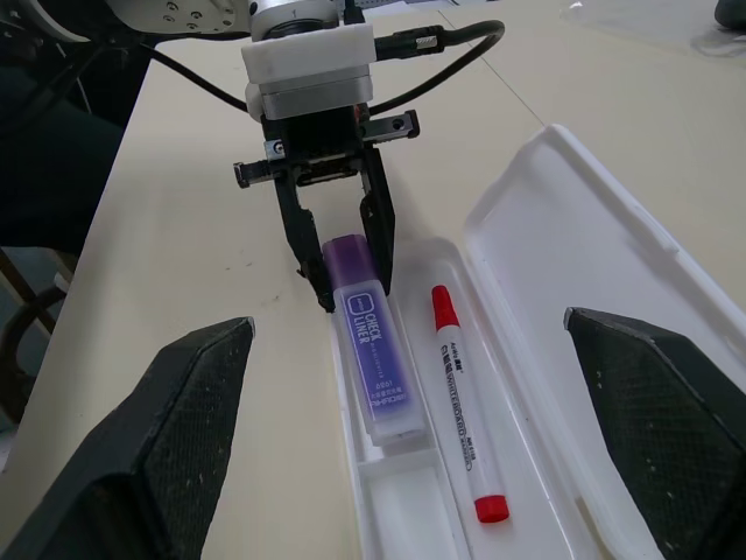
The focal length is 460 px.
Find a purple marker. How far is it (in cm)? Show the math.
Pixel: (385, 387)
Edge pixels: (340, 238), (400, 437)
Span in pixels = √((400 - 340)² + (437 - 238)²) = 208 px
True span ≈ 10.7 cm
Distance from the camera = focal length · true span / span in pixels = 460 · 10.7 / 208 = 23.7 cm
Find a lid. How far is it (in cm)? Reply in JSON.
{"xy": [561, 239], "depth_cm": 22.4}
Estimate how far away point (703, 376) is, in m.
0.067
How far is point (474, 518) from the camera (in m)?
0.193
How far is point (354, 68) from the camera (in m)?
0.179
